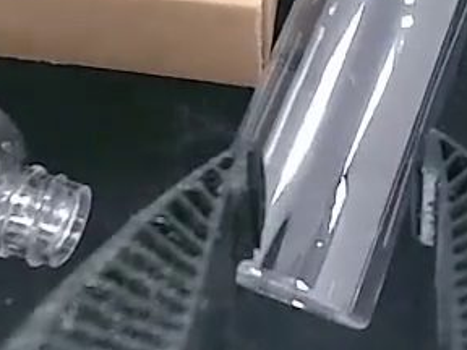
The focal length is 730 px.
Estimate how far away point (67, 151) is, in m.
0.18
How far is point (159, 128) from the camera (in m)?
0.18
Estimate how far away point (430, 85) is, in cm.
16.0
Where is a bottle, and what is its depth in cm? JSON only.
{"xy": [347, 99], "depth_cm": 15.5}
